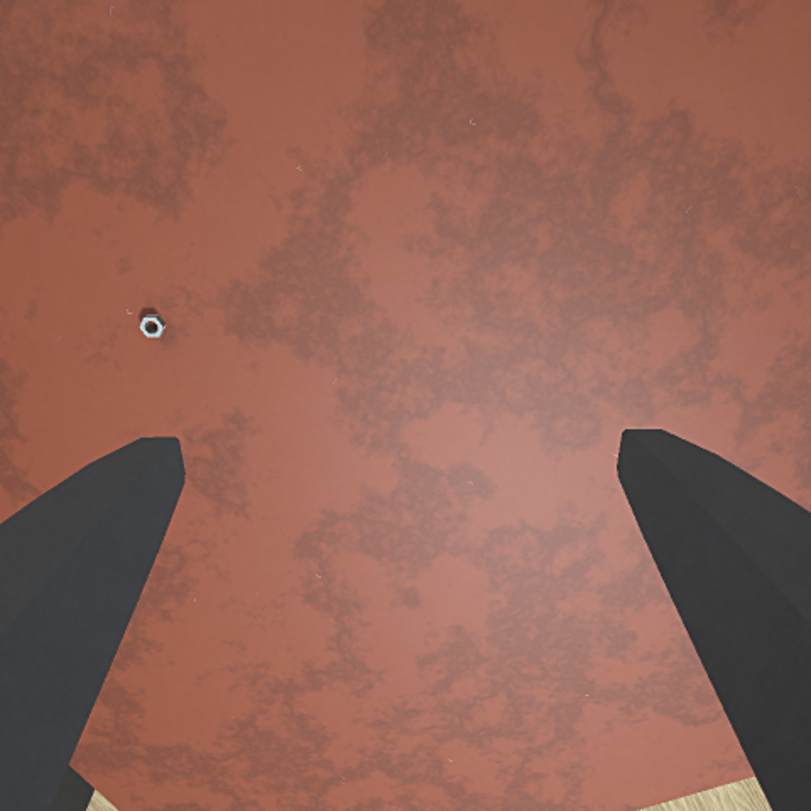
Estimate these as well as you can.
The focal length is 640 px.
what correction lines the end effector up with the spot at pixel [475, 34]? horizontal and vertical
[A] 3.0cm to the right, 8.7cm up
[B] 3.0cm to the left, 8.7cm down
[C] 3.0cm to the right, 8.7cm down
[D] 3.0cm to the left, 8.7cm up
[A]
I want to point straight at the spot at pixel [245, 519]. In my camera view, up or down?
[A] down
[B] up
[A]
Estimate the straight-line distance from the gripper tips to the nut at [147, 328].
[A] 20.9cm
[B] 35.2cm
[A]
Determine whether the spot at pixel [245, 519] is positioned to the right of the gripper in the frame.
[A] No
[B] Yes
[A]
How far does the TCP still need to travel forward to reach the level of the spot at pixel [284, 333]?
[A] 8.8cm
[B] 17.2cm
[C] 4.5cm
[B]
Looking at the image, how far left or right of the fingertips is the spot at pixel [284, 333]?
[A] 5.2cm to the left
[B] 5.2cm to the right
[A]
